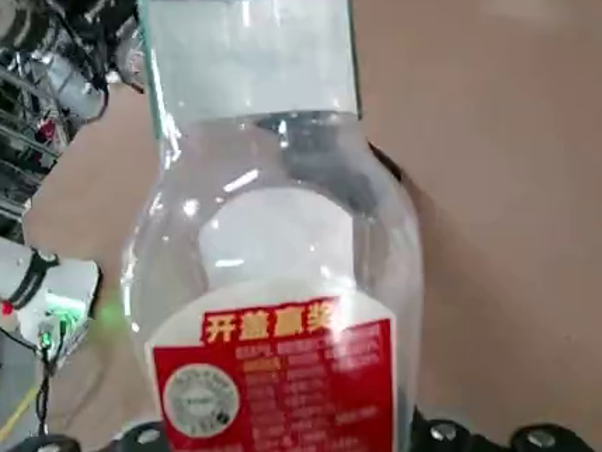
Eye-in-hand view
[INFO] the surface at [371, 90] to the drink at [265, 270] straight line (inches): 31.2
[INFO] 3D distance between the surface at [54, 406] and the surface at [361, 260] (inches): 47.8
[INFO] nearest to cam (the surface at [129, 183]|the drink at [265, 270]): drink at [265, 270]
